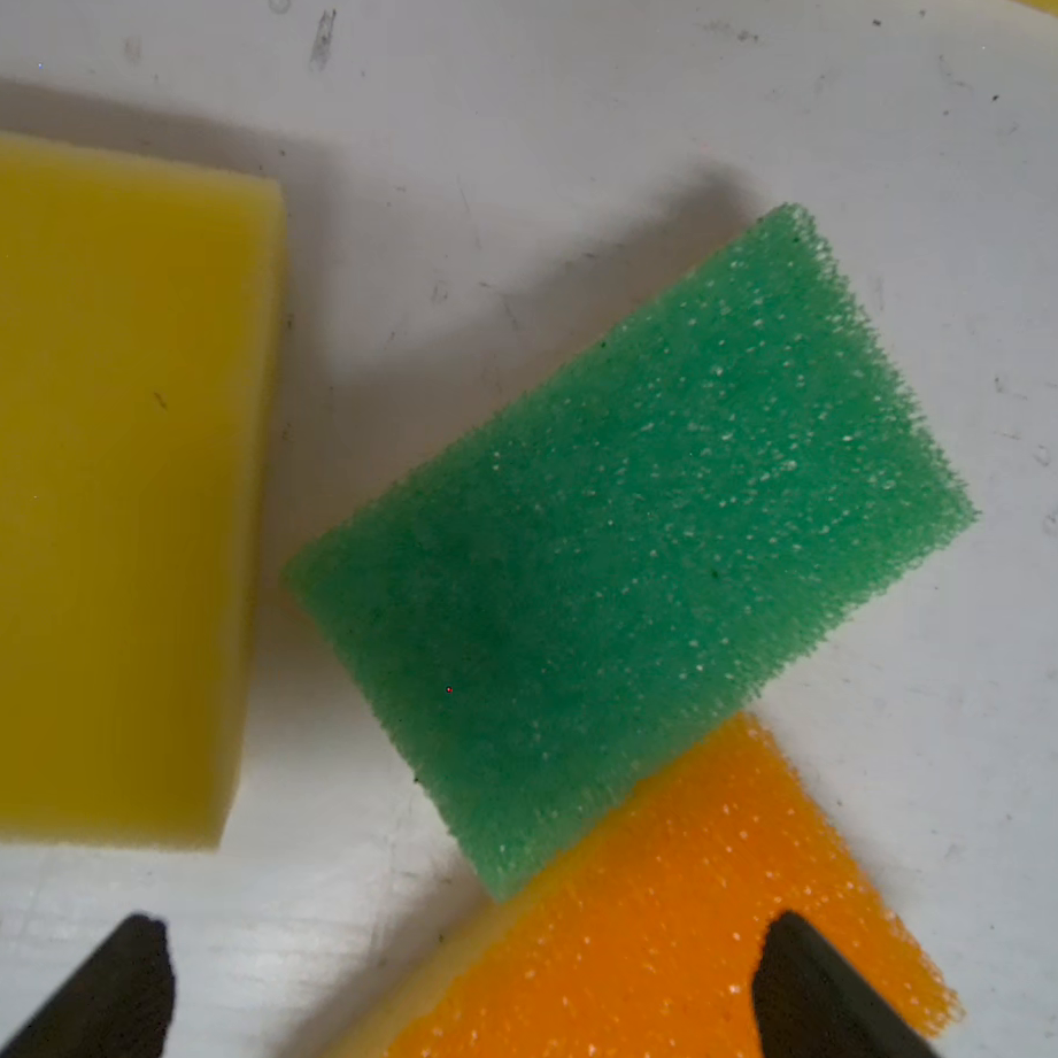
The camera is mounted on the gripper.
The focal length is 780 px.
In a y-up frame laid over the photo, is the y component of the offset vector from the green sponge located at (572, 593) toward the yellow block located at (21, 339) positive or negative? Format: JSON Answer: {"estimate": "positive"}
Between the yellow block located at (21, 339) and the green sponge located at (572, 593), which has the larger pixel column number, counting from the image's left edge: the yellow block located at (21, 339) or the green sponge located at (572, 593)? Format: JSON Answer: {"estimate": "the green sponge"}
Sorting the green sponge located at (572, 593) and the yellow block located at (21, 339) by pixel row counted from the top, smallest first, which ends up first in the list: the green sponge located at (572, 593) or the yellow block located at (21, 339)? Format: JSON Answer: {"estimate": "the yellow block"}
To get the yellow block located at (21, 339) out of the picture by the longest sideways route, do I slide it left or right? Format: JSON Answer: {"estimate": "right"}
